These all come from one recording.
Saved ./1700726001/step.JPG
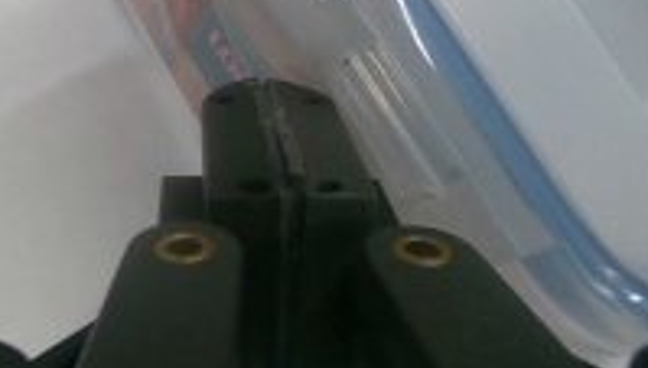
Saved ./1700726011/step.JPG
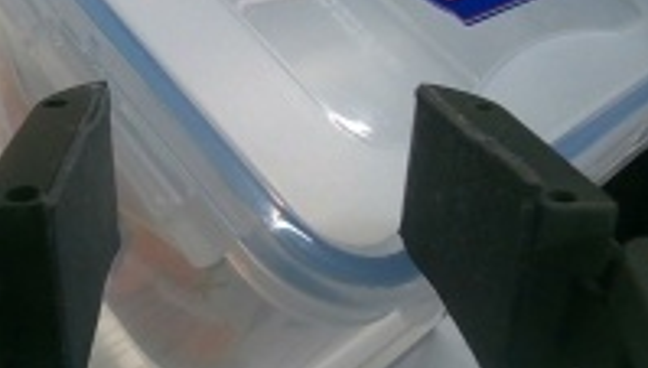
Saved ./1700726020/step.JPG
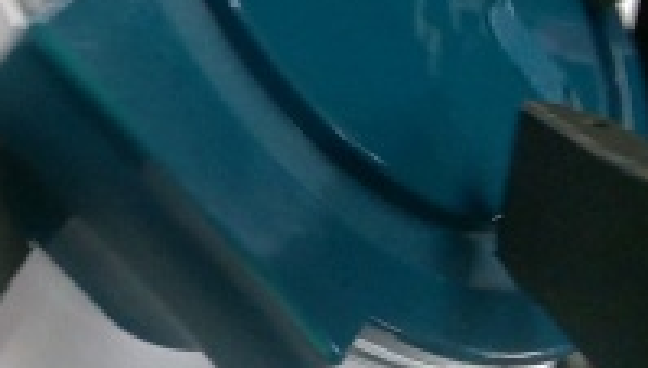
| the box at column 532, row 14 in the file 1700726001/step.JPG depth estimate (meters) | 0.208 |
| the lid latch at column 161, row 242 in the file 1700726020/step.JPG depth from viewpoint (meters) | 0.081 |
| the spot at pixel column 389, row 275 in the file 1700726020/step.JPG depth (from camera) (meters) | 0.093 |
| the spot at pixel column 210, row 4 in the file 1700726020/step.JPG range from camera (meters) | 0.088 |
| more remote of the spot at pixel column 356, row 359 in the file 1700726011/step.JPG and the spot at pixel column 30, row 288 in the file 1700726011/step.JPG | spot at pixel column 356, row 359 in the file 1700726011/step.JPG |
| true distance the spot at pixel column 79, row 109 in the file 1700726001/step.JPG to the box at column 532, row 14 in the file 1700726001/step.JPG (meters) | 0.134 |
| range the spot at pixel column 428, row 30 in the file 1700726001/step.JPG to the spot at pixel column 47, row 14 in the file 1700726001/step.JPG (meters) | 0.081 |
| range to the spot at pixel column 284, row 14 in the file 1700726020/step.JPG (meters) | 0.092 |
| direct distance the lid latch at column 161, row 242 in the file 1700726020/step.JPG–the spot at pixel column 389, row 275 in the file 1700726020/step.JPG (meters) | 0.030 |
